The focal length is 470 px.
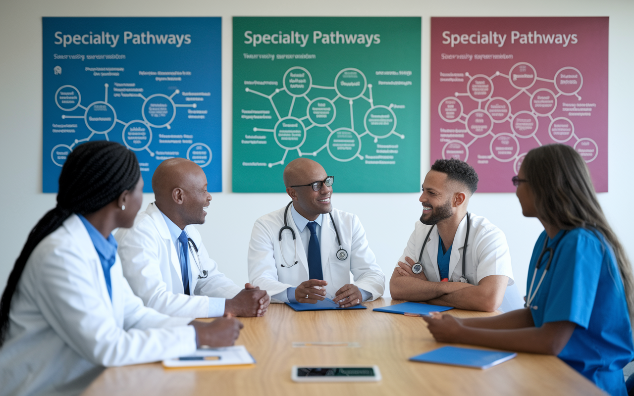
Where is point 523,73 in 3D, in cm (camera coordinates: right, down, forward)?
(168, -102, 388)

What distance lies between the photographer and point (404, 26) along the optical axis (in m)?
3.83

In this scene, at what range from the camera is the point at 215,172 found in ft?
12.6

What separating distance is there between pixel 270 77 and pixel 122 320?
8.63ft

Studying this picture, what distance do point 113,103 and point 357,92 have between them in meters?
1.98

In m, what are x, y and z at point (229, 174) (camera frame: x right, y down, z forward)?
(-0.72, -0.19, 3.87)

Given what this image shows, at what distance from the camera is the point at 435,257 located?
2682 mm

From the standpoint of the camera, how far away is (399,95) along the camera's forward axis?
3855mm

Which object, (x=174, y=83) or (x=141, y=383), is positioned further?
(x=174, y=83)

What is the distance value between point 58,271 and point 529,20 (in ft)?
12.8

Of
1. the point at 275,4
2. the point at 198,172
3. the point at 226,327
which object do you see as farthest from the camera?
the point at 275,4

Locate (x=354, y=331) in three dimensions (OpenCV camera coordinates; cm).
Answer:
(14, 51, 180)

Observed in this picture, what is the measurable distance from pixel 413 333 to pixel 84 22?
11.7 ft

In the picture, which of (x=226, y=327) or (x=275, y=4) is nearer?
(x=226, y=327)

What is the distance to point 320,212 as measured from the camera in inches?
113

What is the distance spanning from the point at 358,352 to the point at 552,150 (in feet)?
3.12

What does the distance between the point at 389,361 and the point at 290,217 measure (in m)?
1.56

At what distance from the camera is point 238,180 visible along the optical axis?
384 centimetres

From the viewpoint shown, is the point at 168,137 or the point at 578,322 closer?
the point at 578,322

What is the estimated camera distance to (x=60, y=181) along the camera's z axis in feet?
4.90

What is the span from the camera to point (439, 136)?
12.7 ft

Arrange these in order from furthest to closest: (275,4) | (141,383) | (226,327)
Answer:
1. (275,4)
2. (226,327)
3. (141,383)

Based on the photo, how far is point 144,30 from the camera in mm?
3824
